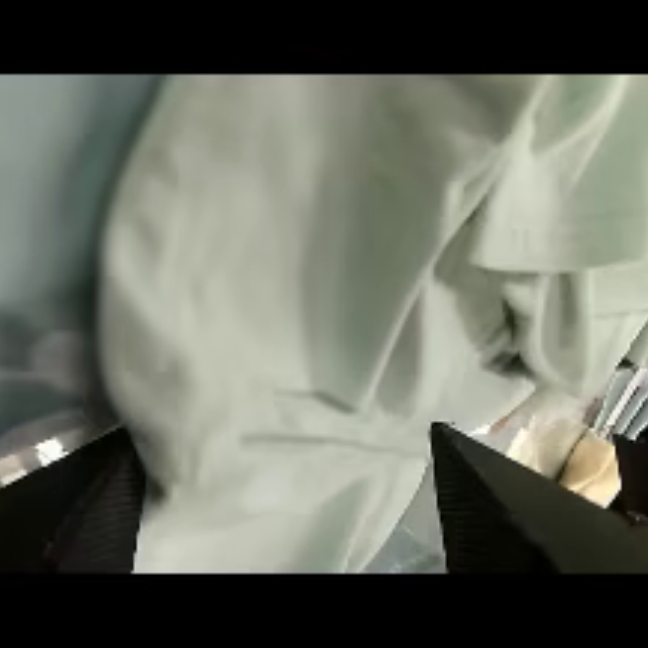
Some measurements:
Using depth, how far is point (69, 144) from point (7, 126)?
12mm
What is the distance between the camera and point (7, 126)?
114mm
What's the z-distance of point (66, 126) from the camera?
122mm
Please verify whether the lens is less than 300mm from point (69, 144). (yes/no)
Yes
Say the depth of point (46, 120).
119mm
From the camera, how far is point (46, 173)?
124mm
